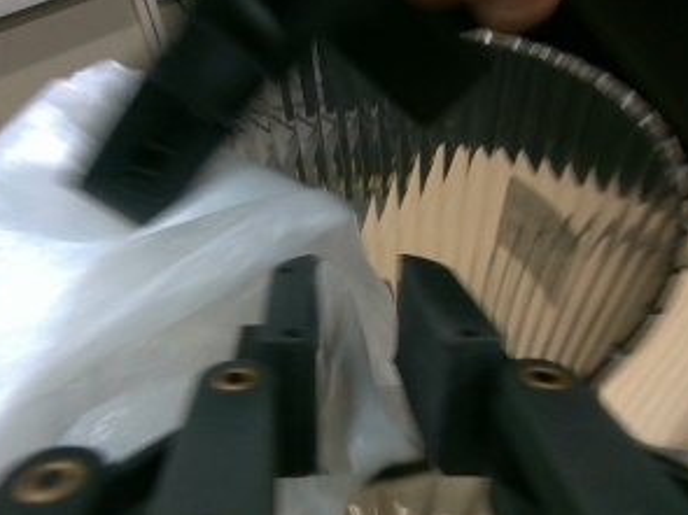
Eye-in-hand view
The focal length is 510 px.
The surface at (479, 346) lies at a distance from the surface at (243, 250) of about 0.07m.
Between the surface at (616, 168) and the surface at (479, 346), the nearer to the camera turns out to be the surface at (479, 346).
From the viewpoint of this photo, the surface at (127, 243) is 0.12m away.
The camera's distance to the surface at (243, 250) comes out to 0.13m.
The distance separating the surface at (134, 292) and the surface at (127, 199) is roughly 0.03m.
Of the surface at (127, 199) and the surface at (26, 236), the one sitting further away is the surface at (26, 236).
